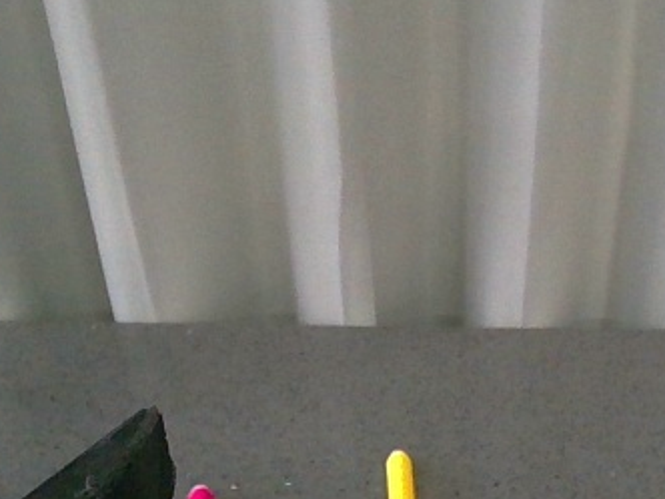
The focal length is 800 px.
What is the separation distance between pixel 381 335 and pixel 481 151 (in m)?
0.170

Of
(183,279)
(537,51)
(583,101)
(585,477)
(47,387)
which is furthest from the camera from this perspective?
(183,279)

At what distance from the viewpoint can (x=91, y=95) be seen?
57.3 cm

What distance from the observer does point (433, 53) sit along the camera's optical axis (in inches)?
22.95

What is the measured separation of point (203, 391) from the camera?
600 millimetres

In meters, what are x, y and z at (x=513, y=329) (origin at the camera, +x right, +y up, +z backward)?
(0.149, -0.066, -0.642)

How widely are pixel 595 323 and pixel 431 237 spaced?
0.166 m

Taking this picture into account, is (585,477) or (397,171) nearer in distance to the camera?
(585,477)

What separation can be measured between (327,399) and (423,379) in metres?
0.073

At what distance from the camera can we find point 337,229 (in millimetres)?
614

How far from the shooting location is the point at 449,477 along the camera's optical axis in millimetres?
496

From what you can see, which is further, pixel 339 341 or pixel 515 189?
pixel 339 341

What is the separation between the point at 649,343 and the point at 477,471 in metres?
0.205

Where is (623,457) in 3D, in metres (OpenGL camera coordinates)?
(0.189, -0.135, -0.498)

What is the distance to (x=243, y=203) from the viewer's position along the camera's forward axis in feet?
2.223

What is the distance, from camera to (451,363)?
60.6cm

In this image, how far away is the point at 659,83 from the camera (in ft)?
1.832

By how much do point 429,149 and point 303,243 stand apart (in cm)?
12.5

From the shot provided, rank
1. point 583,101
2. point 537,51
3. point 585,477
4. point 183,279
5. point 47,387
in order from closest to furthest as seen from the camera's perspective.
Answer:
1. point 585,477
2. point 537,51
3. point 583,101
4. point 47,387
5. point 183,279

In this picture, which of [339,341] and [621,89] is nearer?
[621,89]

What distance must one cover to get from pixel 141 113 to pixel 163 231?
0.329 ft

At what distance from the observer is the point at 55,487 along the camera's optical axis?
3.37 inches

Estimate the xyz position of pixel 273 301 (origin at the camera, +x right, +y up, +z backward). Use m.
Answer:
(-0.050, -0.046, -0.717)
